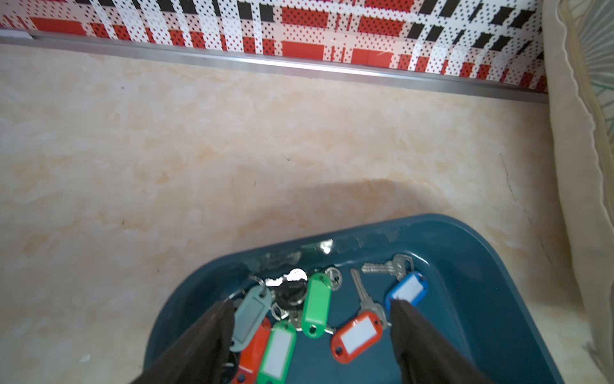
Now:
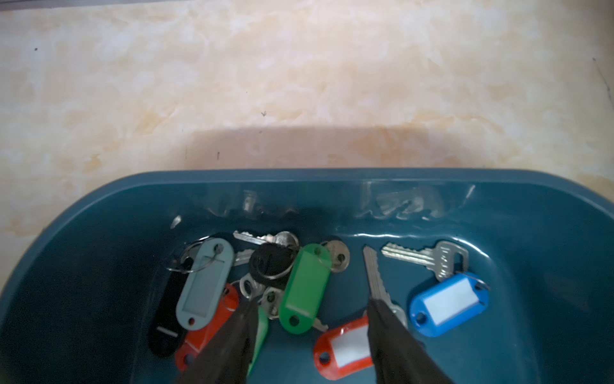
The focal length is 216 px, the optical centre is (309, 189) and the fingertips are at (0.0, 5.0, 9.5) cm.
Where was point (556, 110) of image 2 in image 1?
[476, 183]
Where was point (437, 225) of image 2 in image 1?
[392, 246]
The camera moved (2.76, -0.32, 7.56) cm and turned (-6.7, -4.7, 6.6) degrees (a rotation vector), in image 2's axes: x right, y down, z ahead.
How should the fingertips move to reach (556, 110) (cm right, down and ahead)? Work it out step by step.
Match in image 1: (476, 183)
Lens distortion: small
Corrected for the turn = (476, 183) rotated by (6.7, 4.7, -6.6) degrees = (506, 134)
Shift in x = 506 - 556 = -50 px
Pixels from centre = 506 - 309 = 197 px
Depth = (focal length * move right - pixels from centre * move ahead) / shift = (216 * 2.76 - 197 * 7.56) / (-50) = (596.16 - 1489.32) / (-50) = -893.16 / (-50) = 17.9 cm
Right of the camera ~ 20.6 cm
Down from the camera ~ -6.2 cm
From the fingertips = (right, down, depth) - fingertips = (20.6, -6.2, 17.9) - (0.0, 5.0, 9.5) = (20.6, -11.2, 8.4) cm
Between the fingers? no
